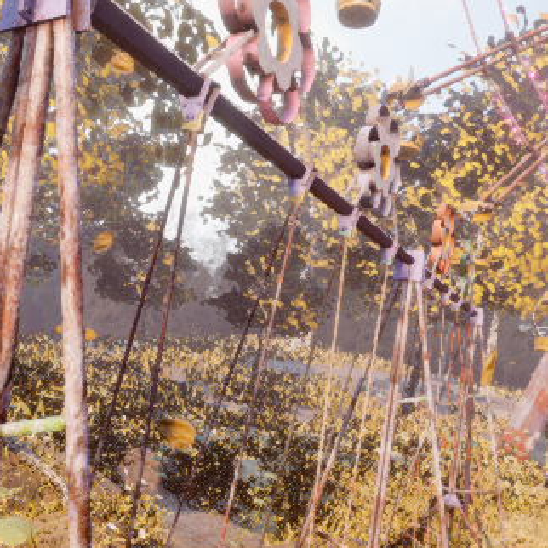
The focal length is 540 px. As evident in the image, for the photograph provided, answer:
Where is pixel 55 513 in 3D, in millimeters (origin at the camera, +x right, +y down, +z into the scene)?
(-3947, 4347, 9390)

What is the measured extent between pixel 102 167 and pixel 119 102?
6.75 m

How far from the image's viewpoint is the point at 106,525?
896 cm

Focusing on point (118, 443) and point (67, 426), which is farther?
point (118, 443)

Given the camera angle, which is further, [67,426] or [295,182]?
[295,182]

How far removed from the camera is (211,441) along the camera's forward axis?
21.0 m

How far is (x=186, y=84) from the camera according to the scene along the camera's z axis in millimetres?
3260

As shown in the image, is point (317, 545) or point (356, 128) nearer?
point (317, 545)

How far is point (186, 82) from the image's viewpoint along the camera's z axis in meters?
3.26

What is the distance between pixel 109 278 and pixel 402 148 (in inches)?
1140

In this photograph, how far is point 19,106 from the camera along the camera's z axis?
2.44 m

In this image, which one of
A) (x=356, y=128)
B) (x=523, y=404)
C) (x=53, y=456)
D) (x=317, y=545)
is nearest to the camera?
(x=53, y=456)

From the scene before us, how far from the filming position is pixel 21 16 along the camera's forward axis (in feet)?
7.98

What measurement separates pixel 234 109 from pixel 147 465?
16248 mm

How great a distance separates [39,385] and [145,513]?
7697 mm

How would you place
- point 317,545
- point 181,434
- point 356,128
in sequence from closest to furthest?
point 181,434 → point 317,545 → point 356,128

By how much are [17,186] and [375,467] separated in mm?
19837

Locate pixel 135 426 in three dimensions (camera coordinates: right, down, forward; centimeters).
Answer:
(-580, 648, 2224)

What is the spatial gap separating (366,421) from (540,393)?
9569mm

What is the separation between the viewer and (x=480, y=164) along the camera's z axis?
112 ft

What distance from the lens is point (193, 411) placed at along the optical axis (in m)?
29.2

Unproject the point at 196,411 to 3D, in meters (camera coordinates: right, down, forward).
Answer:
(-4.04, 7.30, 27.88)

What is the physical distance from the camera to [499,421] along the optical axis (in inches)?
1563
